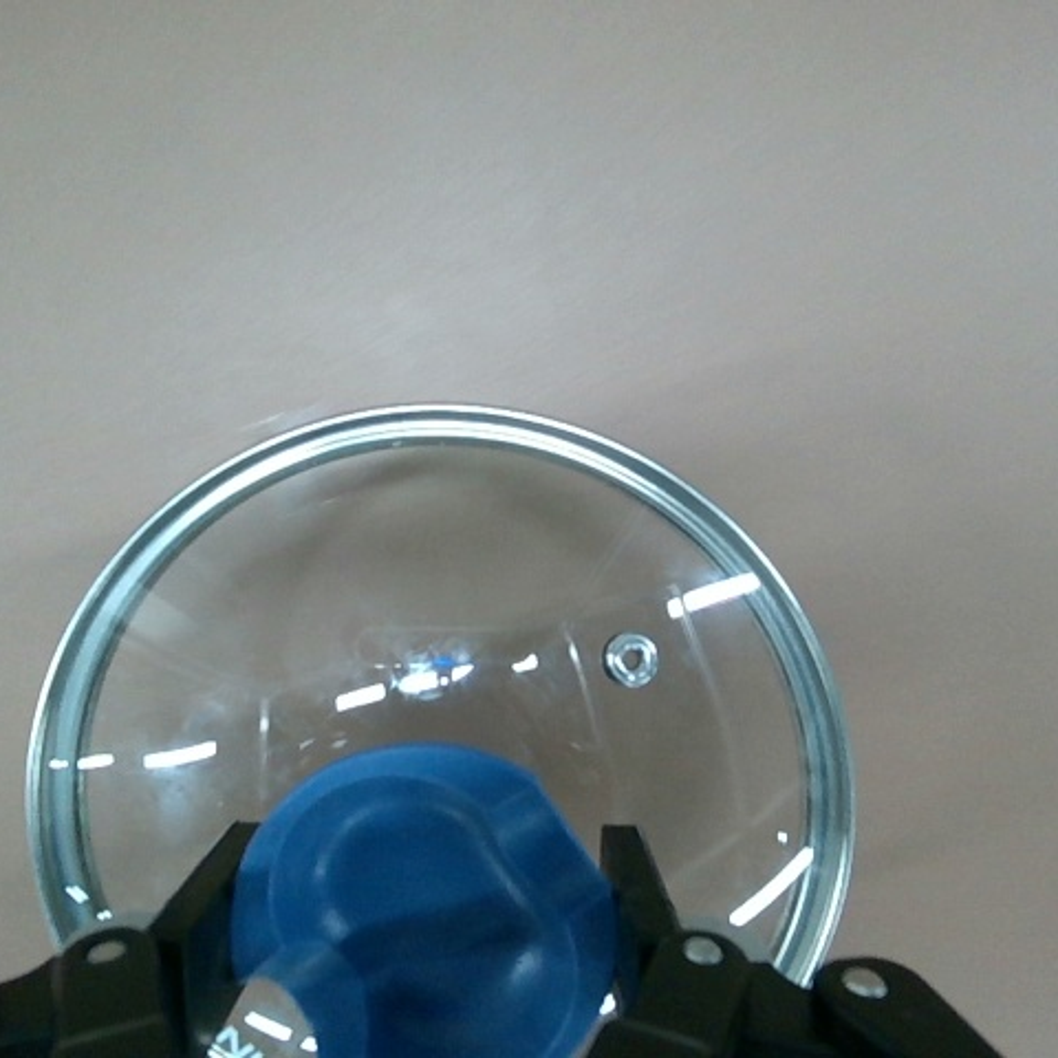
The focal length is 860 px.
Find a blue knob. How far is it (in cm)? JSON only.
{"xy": [437, 871], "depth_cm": 13.3}
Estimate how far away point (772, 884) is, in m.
0.262
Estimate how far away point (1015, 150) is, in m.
0.256
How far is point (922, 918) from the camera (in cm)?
29.2
